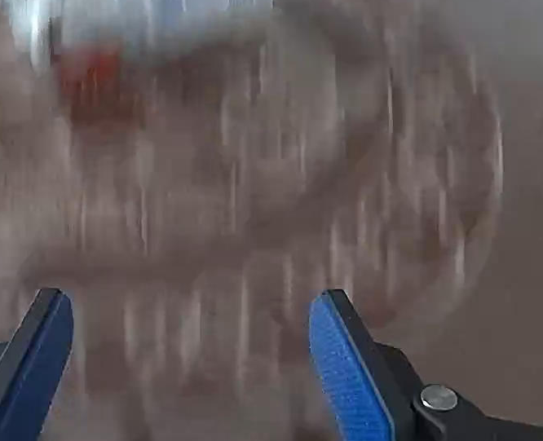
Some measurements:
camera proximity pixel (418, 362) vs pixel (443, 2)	Pixel (418, 362).
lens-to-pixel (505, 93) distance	23.4 cm.
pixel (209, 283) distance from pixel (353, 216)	6.0 cm.
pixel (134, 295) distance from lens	17.1 cm.
